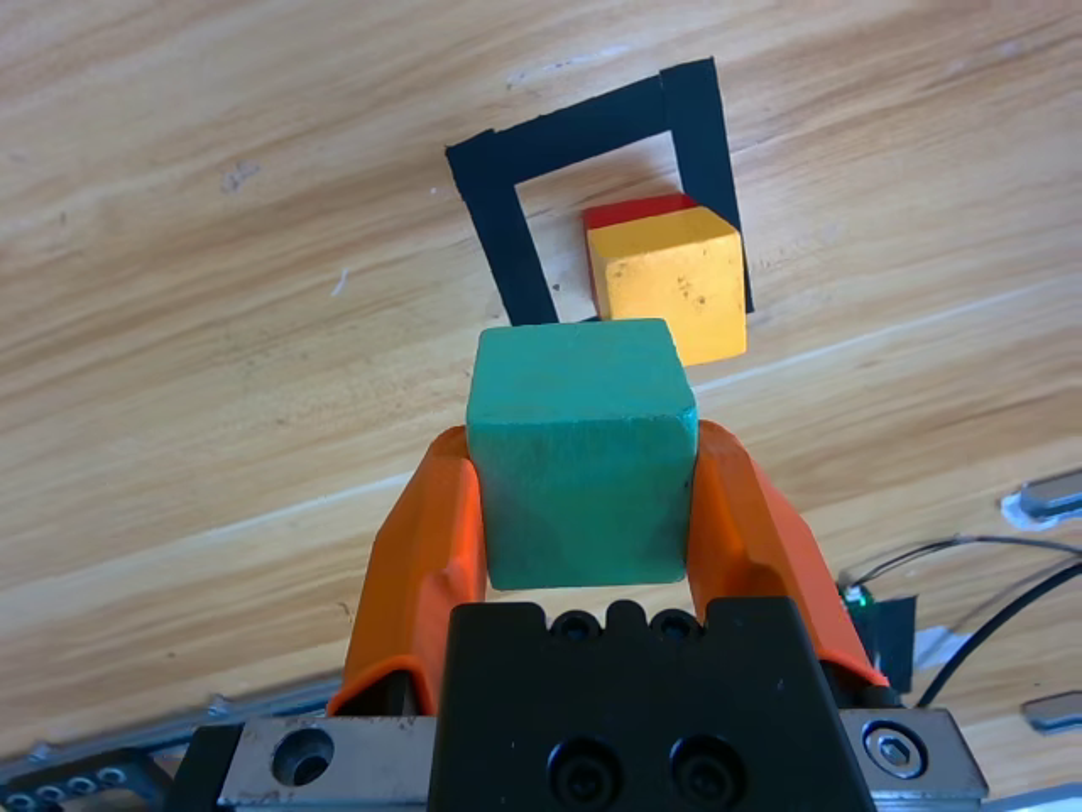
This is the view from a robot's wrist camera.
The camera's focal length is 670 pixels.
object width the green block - 4.3 centimetres
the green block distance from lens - 12.4 centimetres
